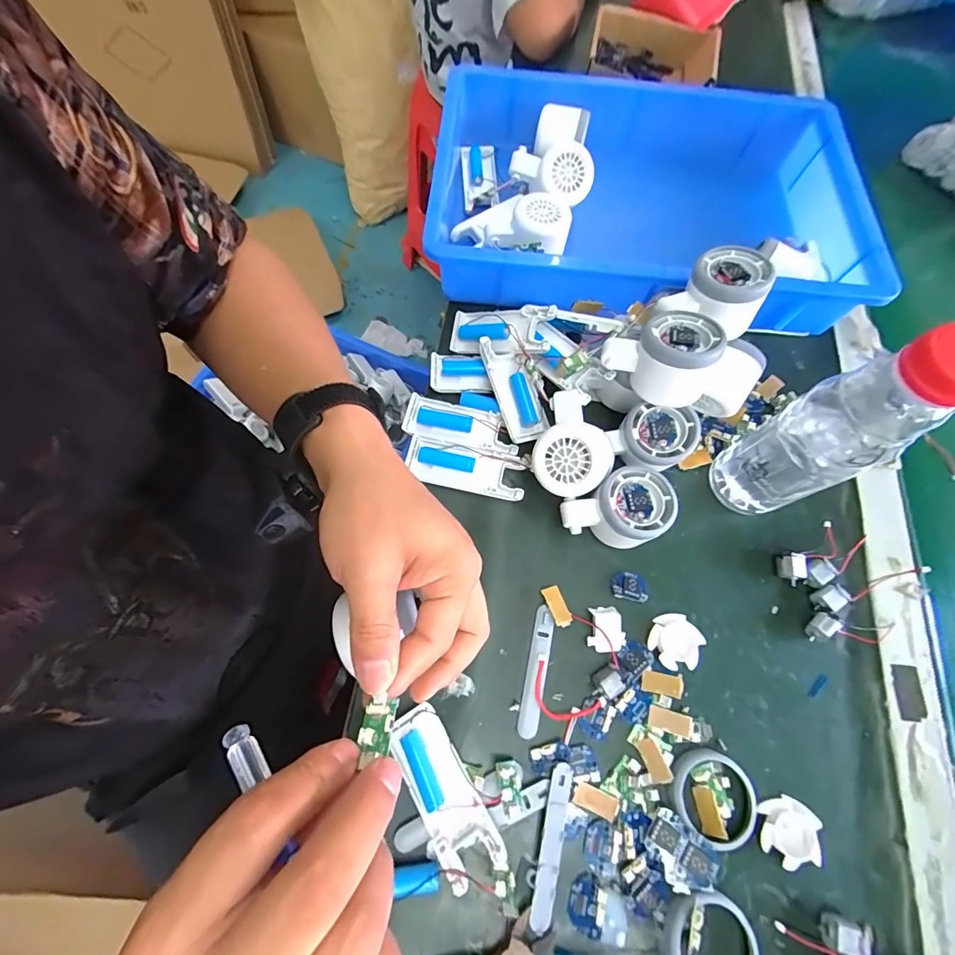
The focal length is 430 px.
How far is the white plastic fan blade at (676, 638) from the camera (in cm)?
34.3
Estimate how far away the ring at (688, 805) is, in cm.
30.8
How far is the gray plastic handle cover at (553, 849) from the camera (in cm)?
29.4
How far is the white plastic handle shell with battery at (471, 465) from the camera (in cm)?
38.2
